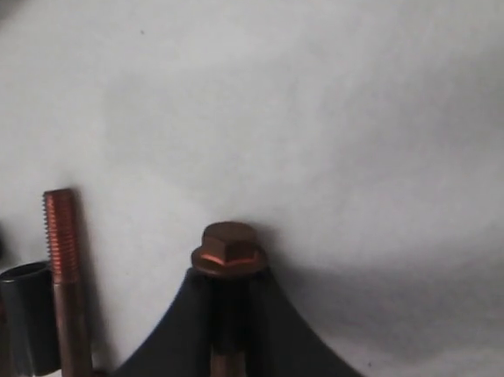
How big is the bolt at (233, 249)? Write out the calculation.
True span ≈ 1.7 cm
Opposite edges: (196, 249), (263, 249)
Span in the image = 263 - 196 = 67 px
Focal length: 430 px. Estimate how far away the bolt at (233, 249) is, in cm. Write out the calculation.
Distance from the camera = focal length × true span / span in the image = 430 × 1.7 / 67 = 10.9 cm
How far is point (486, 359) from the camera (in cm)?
9.7
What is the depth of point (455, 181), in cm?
9.5
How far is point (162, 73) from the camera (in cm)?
11.6
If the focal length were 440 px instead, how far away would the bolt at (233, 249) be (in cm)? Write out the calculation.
Distance from the camera = focal length × true span / span in the image = 440 × 1.7 / 67 = 11.2 cm
